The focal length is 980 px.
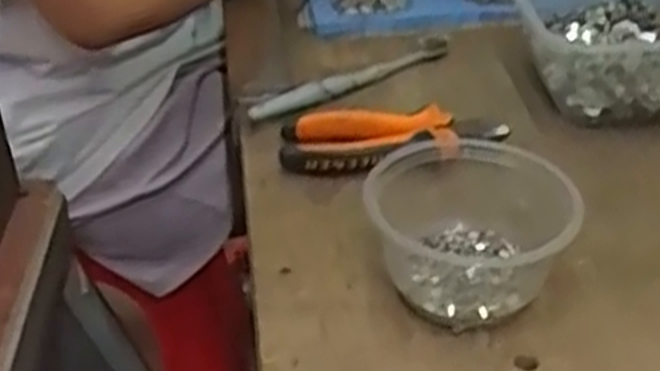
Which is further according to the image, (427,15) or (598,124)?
(427,15)

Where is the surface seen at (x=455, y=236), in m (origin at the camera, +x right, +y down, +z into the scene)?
(0.074, 0.030, 0.575)

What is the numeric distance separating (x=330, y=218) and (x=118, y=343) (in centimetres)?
29.6

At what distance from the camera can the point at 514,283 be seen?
0.54m

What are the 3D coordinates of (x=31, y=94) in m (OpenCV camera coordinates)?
(-0.279, -0.085, 0.912)

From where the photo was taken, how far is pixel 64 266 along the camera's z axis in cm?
72.7

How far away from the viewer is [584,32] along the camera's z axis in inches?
28.98

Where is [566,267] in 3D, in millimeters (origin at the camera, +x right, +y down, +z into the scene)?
(135, 47, 559)

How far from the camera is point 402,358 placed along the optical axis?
1.706 ft

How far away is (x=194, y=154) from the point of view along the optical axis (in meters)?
0.92

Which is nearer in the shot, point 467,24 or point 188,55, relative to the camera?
point 467,24

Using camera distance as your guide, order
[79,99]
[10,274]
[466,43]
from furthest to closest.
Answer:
[79,99] → [466,43] → [10,274]

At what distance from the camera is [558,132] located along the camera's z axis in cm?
69.2

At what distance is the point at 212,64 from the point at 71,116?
15.3cm

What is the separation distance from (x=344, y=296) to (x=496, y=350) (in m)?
0.09

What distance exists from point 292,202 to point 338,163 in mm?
41

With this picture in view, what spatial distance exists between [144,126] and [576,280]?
1.606 feet

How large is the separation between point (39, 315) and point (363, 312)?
0.29m

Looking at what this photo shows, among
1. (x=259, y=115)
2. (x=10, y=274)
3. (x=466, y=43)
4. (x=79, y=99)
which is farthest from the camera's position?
(x=79, y=99)

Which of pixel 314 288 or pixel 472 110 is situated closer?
pixel 314 288

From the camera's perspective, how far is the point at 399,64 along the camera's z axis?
2.463 feet

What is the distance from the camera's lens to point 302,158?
636mm

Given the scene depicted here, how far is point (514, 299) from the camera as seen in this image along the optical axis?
535mm
